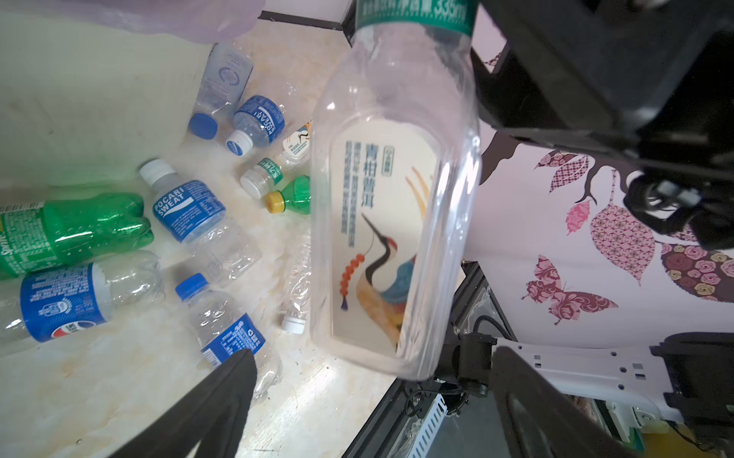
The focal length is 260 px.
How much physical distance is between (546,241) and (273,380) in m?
0.631

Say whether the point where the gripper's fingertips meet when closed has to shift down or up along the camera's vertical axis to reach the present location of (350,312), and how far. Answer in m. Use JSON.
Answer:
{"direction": "up", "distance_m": 0.018}

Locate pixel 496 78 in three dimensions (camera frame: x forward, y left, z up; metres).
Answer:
(0.115, -0.056, 0.059)

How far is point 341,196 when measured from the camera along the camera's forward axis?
0.270 ft

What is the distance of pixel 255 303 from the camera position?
363 mm

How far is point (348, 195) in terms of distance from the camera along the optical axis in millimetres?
81

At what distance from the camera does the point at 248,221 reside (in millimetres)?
388

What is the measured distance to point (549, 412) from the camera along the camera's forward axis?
6.8 centimetres

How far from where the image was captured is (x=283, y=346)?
36.8 centimetres

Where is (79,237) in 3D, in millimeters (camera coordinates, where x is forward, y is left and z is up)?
(239, 273, -17)

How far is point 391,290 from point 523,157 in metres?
0.617

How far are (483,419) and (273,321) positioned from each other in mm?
520

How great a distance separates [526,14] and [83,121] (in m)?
0.299

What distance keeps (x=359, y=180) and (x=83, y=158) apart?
315 millimetres

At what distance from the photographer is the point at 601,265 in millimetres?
560

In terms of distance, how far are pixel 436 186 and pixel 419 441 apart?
54.2 centimetres

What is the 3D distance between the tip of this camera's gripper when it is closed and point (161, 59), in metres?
0.241

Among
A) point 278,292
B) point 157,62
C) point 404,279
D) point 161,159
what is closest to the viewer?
point 404,279

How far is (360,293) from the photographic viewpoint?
0.091 metres

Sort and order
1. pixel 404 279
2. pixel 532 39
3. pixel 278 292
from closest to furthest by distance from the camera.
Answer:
1. pixel 532 39
2. pixel 404 279
3. pixel 278 292

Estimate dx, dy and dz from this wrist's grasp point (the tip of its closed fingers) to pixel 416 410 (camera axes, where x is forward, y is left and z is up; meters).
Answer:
(0.370, -0.083, -0.276)

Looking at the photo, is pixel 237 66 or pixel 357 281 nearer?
pixel 357 281

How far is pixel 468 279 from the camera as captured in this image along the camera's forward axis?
69.8cm

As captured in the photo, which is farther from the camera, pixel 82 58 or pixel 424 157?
pixel 82 58

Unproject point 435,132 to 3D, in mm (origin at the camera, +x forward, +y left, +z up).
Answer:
(71, -18, 22)

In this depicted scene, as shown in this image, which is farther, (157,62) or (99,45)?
(157,62)

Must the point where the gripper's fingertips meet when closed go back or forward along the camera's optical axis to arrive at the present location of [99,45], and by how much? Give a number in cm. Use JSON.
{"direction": "forward", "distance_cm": 5.7}
